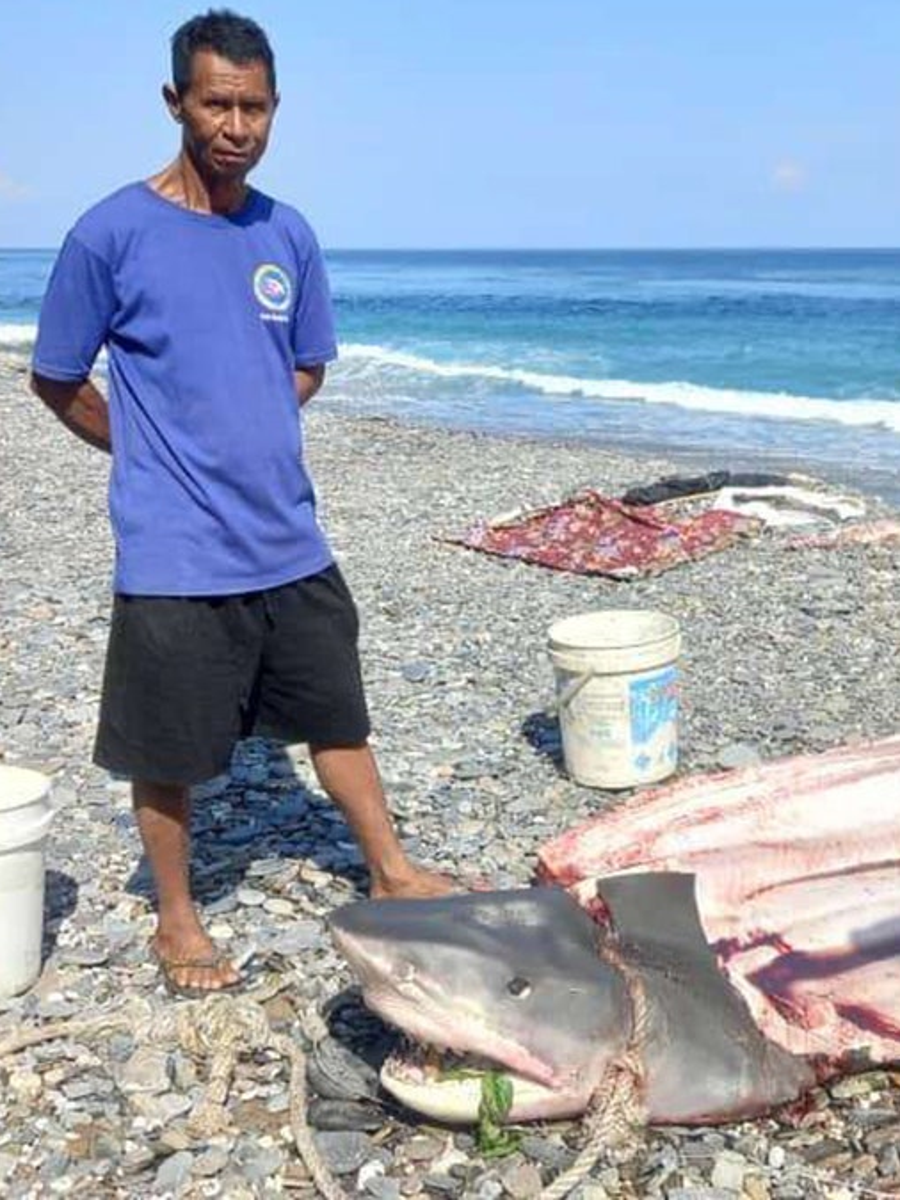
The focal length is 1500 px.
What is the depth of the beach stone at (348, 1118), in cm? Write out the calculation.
Edges: (307, 1114), (389, 1117)
Physical span ≈ 19.0 cm
Apparent span = √((389 - 307)² + (1117 - 1114)²) = 82 px
Distance = focal length · physical span / apparent span = 1500 · 19.0 / 82 = 347.6 cm
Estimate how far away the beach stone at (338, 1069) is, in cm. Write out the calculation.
Edges: (306, 1070), (376, 1071)
Physical span ≈ 16.7 cm
Apparent span = √((376 - 306)² + (1071 - 1070)²) = 70 px
Distance = focal length · physical span / apparent span = 1500 · 16.7 / 70 = 357.9 cm
